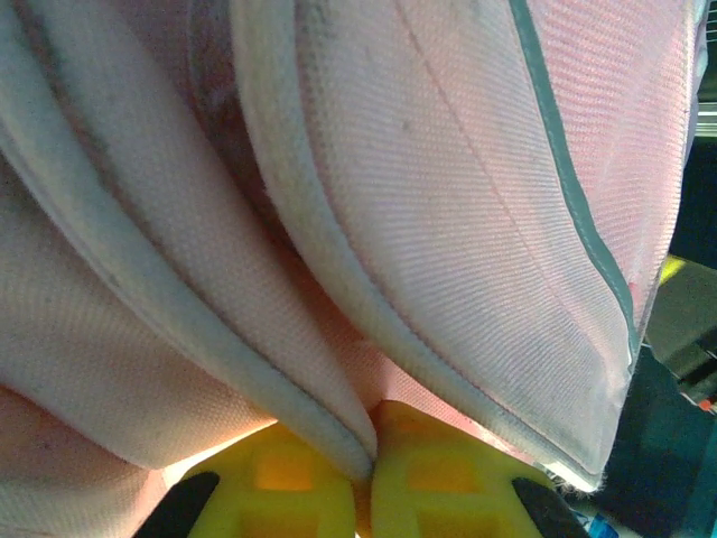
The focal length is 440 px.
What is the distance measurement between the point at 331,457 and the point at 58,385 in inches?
1.63

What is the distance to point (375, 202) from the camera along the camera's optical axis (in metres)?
0.065

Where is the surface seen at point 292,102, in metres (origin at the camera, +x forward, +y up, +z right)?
(0.055, 0.021, -0.008)

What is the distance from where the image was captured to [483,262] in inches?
3.48

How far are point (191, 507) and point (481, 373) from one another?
0.054 meters

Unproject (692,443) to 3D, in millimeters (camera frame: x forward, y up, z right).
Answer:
(621, -252, 482)

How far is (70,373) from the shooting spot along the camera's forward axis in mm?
63

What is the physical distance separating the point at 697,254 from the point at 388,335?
2.563 ft

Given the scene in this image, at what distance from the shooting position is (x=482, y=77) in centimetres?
8.4

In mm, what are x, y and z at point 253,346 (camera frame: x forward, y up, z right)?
(60, -11, -15)

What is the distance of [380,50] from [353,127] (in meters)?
0.013

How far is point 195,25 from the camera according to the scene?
6.1 cm

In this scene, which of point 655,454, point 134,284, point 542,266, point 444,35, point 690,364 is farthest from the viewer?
point 655,454

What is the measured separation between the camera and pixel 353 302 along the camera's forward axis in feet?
0.218

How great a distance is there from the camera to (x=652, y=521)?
0.634m

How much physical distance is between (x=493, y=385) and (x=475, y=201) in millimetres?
37

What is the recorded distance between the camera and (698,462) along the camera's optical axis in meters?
0.614

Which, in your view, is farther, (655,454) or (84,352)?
(655,454)

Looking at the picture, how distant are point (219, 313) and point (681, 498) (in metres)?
0.806

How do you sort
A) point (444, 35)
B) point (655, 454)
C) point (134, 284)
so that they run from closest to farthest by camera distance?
point (134, 284), point (444, 35), point (655, 454)

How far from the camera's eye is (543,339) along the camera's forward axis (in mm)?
107

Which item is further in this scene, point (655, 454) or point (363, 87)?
point (655, 454)
